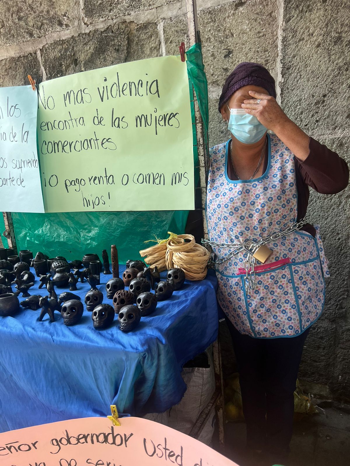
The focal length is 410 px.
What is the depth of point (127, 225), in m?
1.584
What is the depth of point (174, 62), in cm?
130.3
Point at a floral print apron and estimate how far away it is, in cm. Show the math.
Position in the image: (290, 254)
Edges: (228, 141), (284, 335)
Span in pixels = √((284 - 228)² + (335 - 141)²) = 202 px
Actual span ≈ 58.9 cm
Distance = focal length · actual span / span in pixels = 410 · 58.9 / 202 = 119.5 cm
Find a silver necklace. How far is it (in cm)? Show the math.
Position in the image: (258, 164)
Edges: (232, 168), (264, 153)
Span in pixels = √((264 - 232)² + (168 - 153)²) = 35 px
Actual span ≈ 10.6 cm
Distance = focal length · actual span / span in pixels = 410 · 10.6 / 35 = 124.2 cm
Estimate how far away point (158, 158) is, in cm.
136.4
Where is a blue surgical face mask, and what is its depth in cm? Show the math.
Position in the image: (245, 126)
Edges: (227, 106), (260, 139)
Span in pixels = √((260 - 227)² + (139 - 106)²) = 47 px
Actual span ≈ 13.3 cm
Distance = focal length · actual span / span in pixels = 410 · 13.3 / 47 = 116.0 cm
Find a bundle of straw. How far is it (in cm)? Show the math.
Position in the image: (178, 256)
Edges: (143, 249), (206, 261)
Span in pixels = √((206 - 143)² + (261 - 249)²) = 64 px
Actual span ≈ 20.2 cm
Distance = focal length · actual span / span in pixels = 410 · 20.2 / 64 = 129.4 cm
